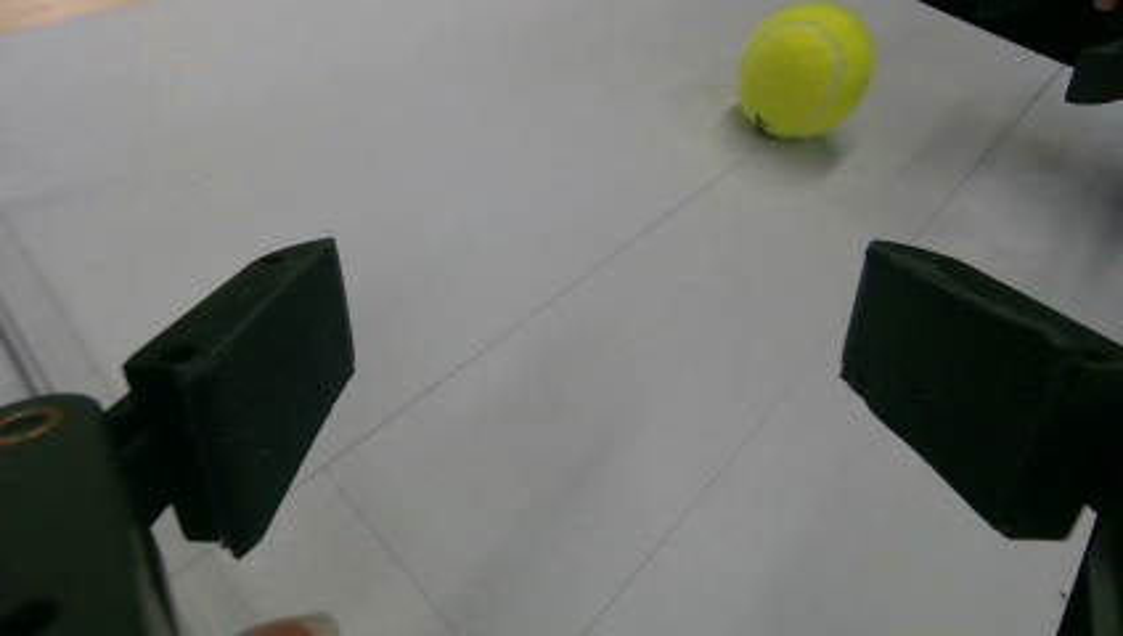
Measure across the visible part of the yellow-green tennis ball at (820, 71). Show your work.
True size ≈ 6.2 cm
Edge pixels: (740, 71), (870, 71)
Size in the image = 870 − 740 = 130 px
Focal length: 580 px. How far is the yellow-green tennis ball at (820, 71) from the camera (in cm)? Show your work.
Depth = focal length × true size ÷ size in the image = 580 × 6.2 ÷ 130 = 27.7 cm
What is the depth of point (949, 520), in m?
0.20
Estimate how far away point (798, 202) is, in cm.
29.6
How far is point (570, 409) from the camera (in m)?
0.21
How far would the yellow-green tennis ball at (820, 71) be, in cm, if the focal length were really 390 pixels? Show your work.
Depth = focal length × true size ÷ size in the image = 390 × 6.2 ÷ 130 = 18.6 cm
